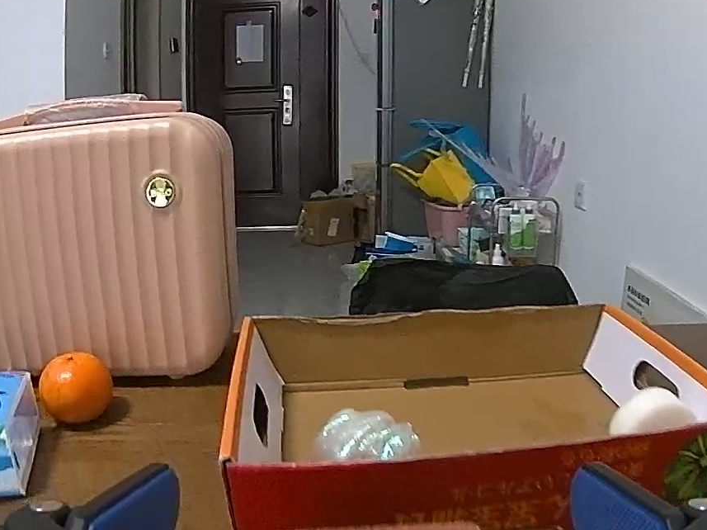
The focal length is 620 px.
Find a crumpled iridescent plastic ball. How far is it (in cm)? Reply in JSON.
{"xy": [368, 435], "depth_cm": 36.4}
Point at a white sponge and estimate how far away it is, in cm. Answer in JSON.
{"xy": [652, 412], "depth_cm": 37.1}
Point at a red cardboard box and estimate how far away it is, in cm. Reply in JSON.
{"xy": [463, 495], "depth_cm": 31.6}
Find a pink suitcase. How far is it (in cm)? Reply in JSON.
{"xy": [75, 243], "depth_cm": 47.4}
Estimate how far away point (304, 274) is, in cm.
367.1
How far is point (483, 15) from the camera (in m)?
2.75
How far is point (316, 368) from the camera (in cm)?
52.1
